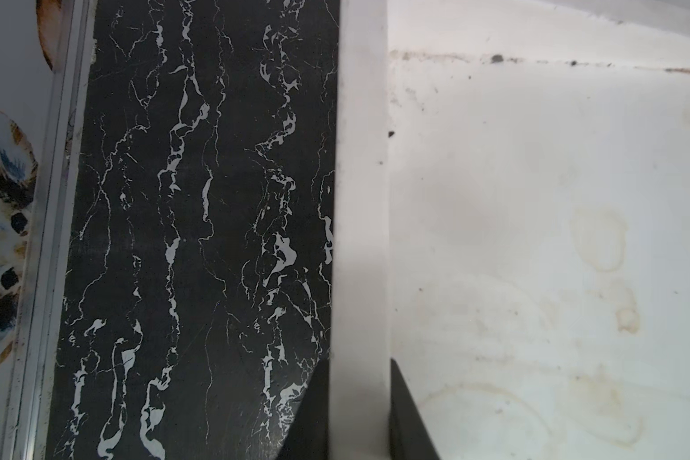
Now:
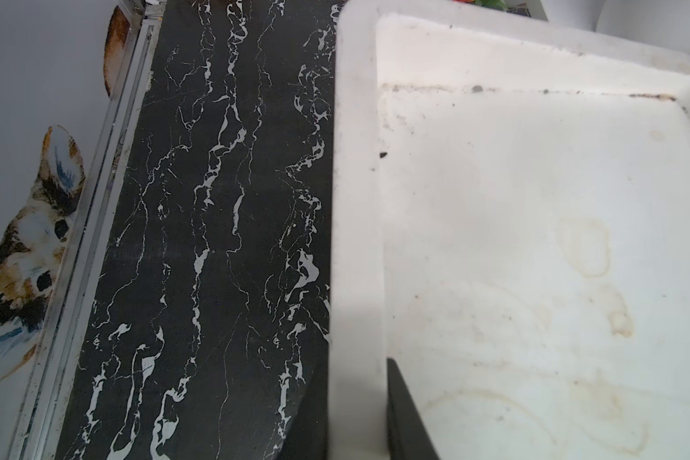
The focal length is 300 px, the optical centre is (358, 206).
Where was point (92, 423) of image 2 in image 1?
[79, 416]
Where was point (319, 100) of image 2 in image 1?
[288, 67]
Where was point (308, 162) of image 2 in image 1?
[279, 138]
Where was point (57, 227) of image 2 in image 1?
[14, 221]
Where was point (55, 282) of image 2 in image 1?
[23, 277]
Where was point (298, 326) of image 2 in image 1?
[278, 311]
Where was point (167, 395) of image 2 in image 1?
[151, 384]
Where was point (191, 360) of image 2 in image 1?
[172, 350]
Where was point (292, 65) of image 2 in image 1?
[255, 26]
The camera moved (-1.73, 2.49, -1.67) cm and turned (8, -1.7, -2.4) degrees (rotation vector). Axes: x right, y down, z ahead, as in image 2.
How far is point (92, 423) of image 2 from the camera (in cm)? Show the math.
Same point in image 1: (79, 416)
Lens distortion: small, but non-square pixels can throw off triangulation
Estimated depth: about 29.5 cm
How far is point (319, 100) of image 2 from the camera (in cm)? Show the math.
Same point in image 1: (288, 67)
Lens distortion: small, but non-square pixels can throw off triangulation
Estimated depth: about 42.5 cm
